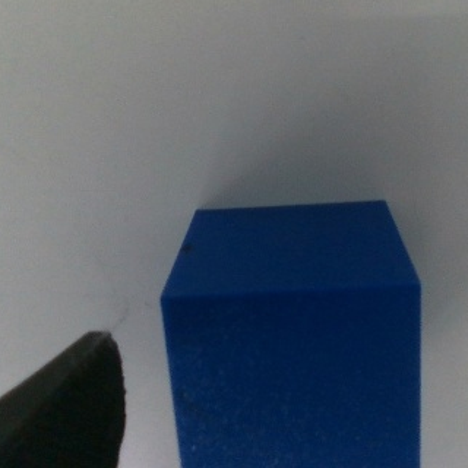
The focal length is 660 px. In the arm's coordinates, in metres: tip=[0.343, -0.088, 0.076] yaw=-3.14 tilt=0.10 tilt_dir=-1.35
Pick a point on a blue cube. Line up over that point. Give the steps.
Blue cube: pixel (294, 329)
Going straight down, the gripper lands at: (325, 332)
Gap right in the image ~ -0.006 m
Gap up in the image ~ 0.001 m
Image right, in the arm's axes = (cos(yaw), sin(yaw)) = (cos(-3.14), sin(-3.14)) = (-1.000, -0.002)
Image up, in the arm's axes = (-sin(yaw), cos(yaw)) = (0.002, -1.000)
Move = gap right * image right + gap up * image up = -0.006 * (-1.000, -0.002) + 0.001 * (0.002, -1.000) = (0.006, -0.001) m
Target = tip + move = (0.343, -0.088) + (0.006, -0.001) = (0.349, -0.089) m
Length of the move = sqrt(0.006**2 + (-0.001)**2) = 0.006 m
Lined up before moving (within 0.02 m)? 0.006 < 0.02, so yes
